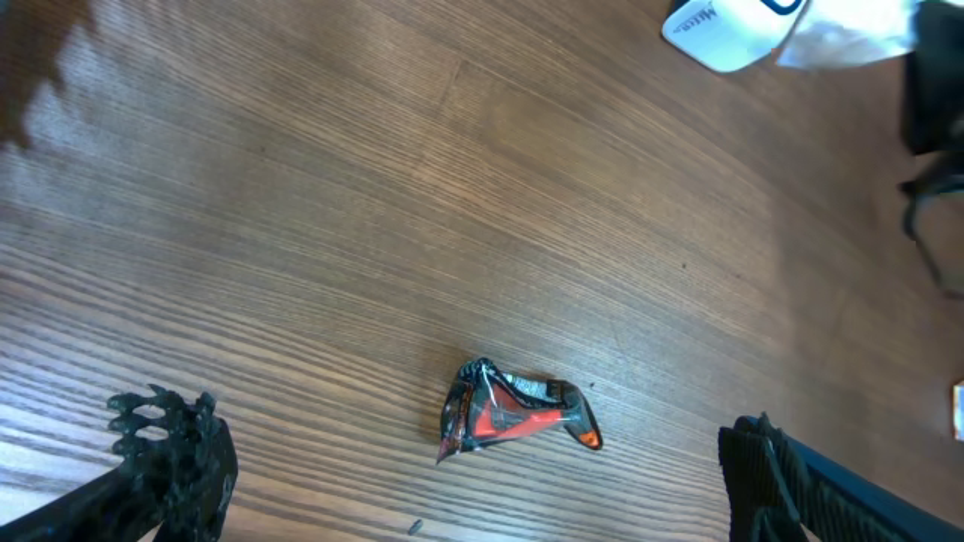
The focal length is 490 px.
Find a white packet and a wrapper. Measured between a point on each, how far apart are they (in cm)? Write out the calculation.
White packet: pixel (853, 30), depth ≈ 32.2 cm
Wrapper: pixel (512, 414), depth ≈ 34.4 cm
Difference in the image plane ≈ 34.5 cm
Depth difference = 34.4 - 32.2 = 2.2 cm
Distance = √(difference in the image plane² + depth difference²) = √(34.5² + 2.2²) = 34.6 cm
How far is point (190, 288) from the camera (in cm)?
29.2
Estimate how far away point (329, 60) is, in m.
0.316
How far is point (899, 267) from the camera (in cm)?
56.1
